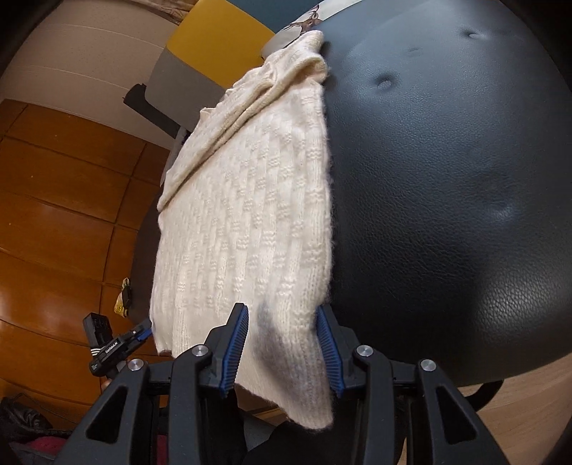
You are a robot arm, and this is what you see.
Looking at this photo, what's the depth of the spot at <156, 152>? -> About 55.0 inches
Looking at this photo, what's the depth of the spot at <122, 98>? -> About 36.2 inches
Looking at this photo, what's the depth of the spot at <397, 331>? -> About 3.8 inches
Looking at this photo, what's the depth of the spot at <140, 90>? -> About 33.4 inches
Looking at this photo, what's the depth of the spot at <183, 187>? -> About 14.9 inches
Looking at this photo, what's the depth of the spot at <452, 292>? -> About 3.1 inches
